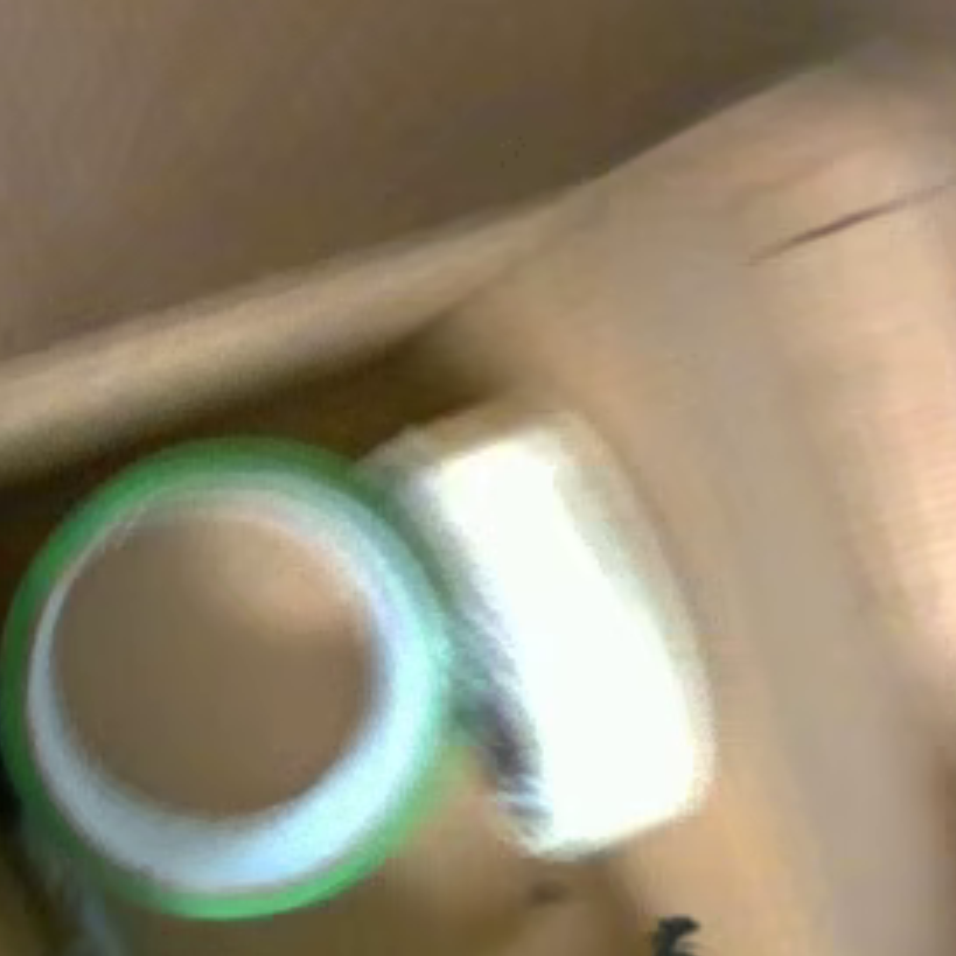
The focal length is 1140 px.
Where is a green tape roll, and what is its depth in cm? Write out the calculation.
Pixel: (218, 870)
Endpoints: (224, 442), (224, 919)
Span in the image = 919 - 442 = 477 px
Real span ≈ 10.1 cm
Depth = focal length * real span / span in the image = 1140 * 10.1 / 477 = 24.1 cm
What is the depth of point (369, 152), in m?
0.291
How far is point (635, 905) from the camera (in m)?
0.310
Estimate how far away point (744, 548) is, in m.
0.241
